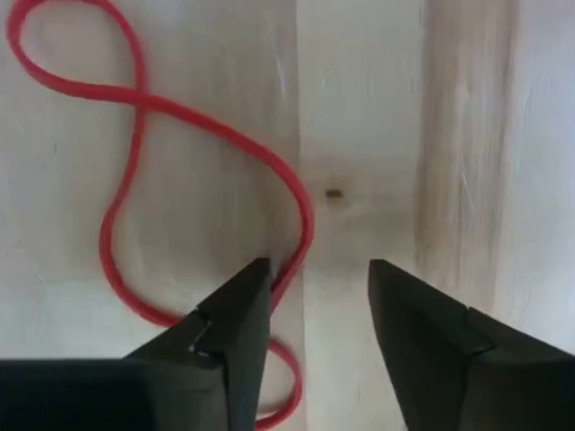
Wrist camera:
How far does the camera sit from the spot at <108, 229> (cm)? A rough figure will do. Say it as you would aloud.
ten centimetres
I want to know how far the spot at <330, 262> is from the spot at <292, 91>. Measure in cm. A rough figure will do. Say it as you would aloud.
five centimetres
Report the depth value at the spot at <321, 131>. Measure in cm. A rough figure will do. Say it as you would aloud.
ten centimetres
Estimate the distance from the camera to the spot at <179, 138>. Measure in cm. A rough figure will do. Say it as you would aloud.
ten centimetres
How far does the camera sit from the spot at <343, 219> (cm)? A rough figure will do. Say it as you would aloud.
eleven centimetres
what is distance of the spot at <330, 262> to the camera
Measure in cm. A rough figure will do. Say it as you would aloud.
eleven centimetres
